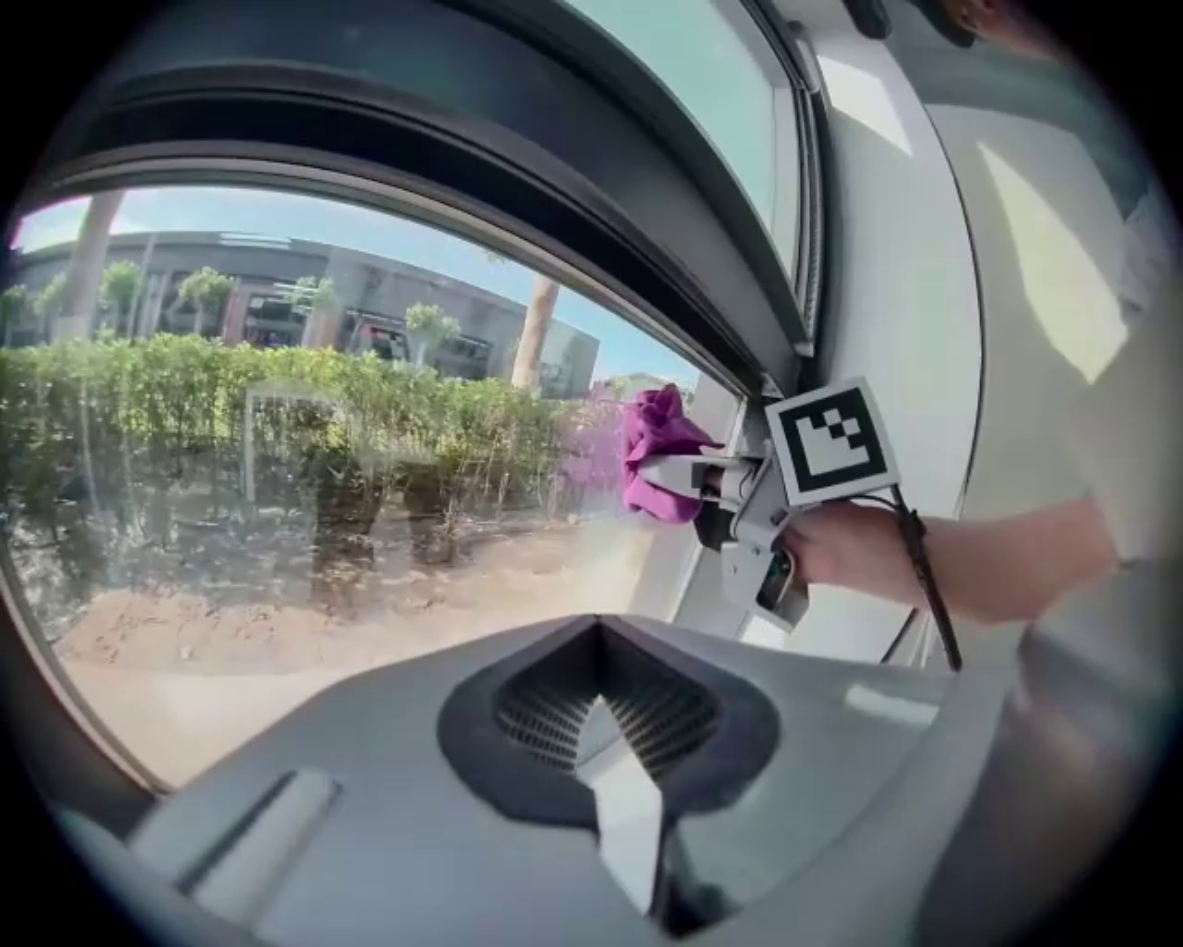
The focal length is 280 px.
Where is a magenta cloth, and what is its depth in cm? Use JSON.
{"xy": [655, 422], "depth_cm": 24.1}
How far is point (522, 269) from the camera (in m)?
0.19
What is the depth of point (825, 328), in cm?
35.1
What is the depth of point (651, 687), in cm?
7.2
